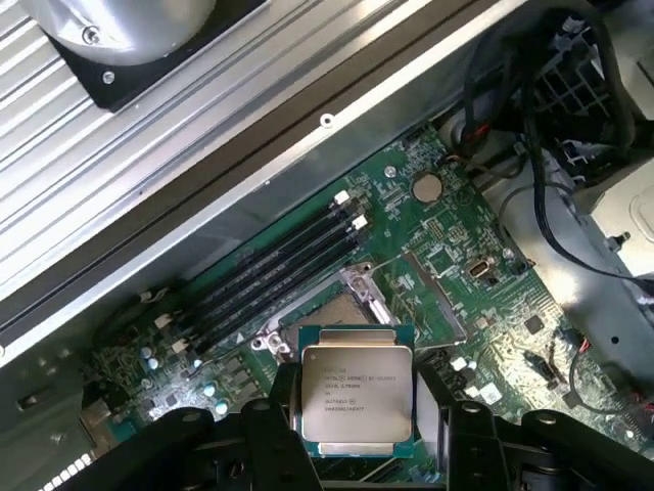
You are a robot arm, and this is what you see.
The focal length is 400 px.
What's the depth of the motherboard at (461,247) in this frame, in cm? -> It's 28.4 centimetres away.
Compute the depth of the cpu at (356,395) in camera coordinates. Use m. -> 0.137 metres.
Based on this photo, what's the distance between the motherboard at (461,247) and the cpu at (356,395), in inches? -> About 7.0 inches.
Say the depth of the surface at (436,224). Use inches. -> It's about 11.2 inches away.
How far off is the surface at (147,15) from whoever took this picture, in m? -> That's 0.274 metres.
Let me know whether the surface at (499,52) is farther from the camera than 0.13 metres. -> Yes.
